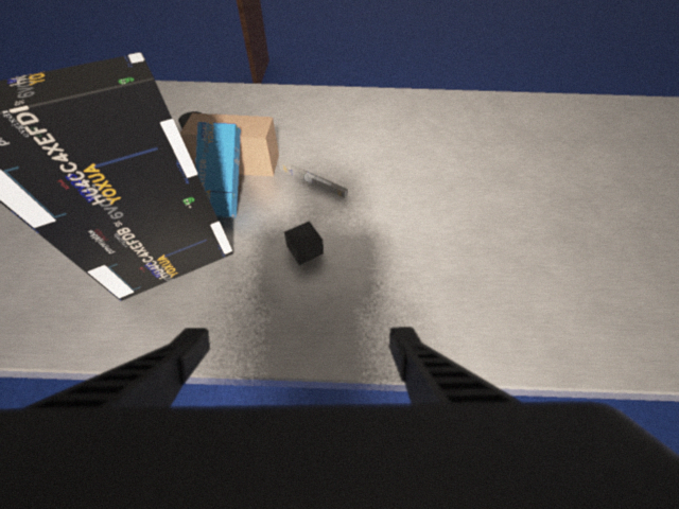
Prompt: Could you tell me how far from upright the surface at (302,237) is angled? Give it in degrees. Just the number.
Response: 90

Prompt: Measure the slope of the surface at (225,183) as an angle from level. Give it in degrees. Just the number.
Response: 37

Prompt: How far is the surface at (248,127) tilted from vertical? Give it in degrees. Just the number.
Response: 90

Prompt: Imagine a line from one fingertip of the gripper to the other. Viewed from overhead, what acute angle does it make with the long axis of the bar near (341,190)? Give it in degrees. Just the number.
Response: 33

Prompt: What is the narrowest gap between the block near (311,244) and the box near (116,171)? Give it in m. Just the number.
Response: 0.064

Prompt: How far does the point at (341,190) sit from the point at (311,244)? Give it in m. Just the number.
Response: 0.113

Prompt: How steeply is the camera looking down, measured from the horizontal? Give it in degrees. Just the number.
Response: 55

